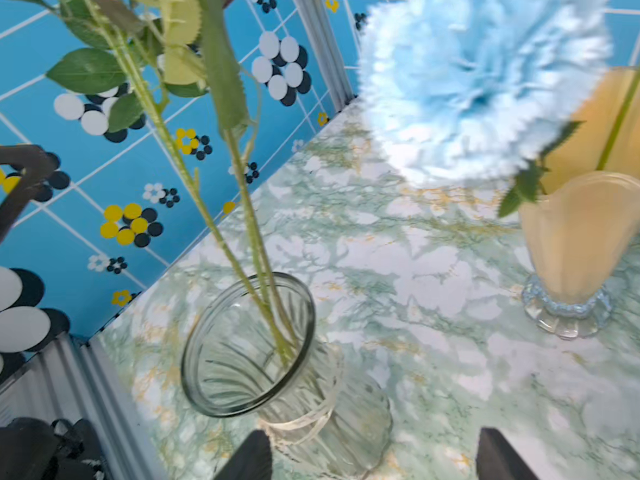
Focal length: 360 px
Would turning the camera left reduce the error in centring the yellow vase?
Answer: No.
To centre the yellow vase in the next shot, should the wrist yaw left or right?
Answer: Right.
